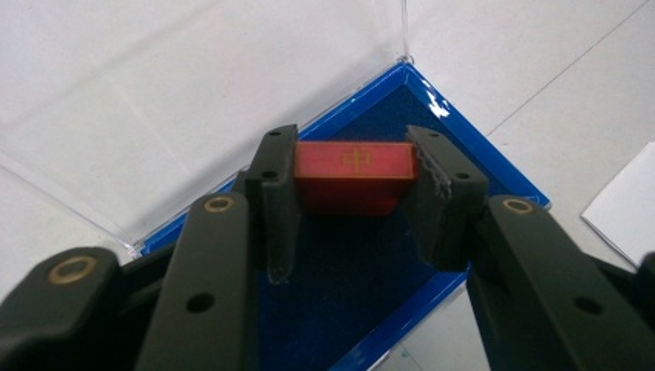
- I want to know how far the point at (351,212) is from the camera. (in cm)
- The camera is 12.6 cm from the point at (351,212).
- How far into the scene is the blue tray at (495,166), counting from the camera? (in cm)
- Its depth is about 13.3 cm.
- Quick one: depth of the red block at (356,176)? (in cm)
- Close to 10.0 cm.
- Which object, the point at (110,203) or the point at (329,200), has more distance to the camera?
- The point at (110,203).
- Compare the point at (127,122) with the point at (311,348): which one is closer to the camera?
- The nearer one is the point at (311,348).
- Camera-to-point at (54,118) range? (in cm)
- I'd say 15.6 cm.
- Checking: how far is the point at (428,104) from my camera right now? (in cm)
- 14.2 cm from the camera.
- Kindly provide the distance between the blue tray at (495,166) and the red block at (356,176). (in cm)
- Estimated: 6.7 cm.
